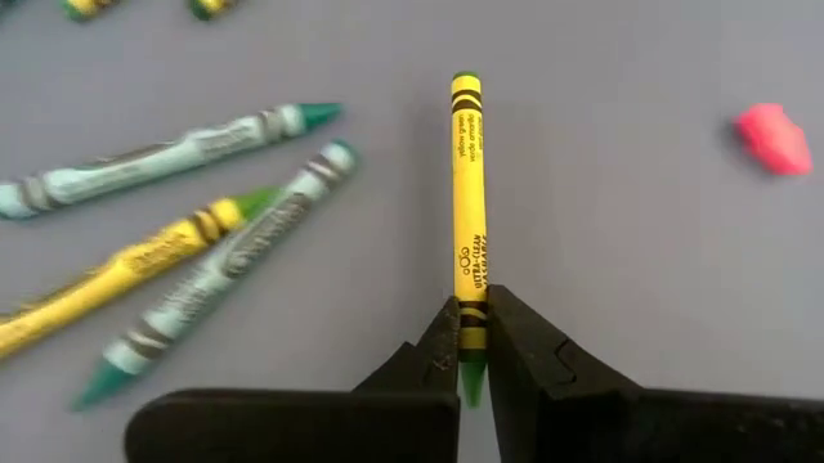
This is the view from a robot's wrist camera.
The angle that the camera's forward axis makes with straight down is 18 degrees.
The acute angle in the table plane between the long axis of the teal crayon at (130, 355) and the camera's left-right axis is 49 degrees.
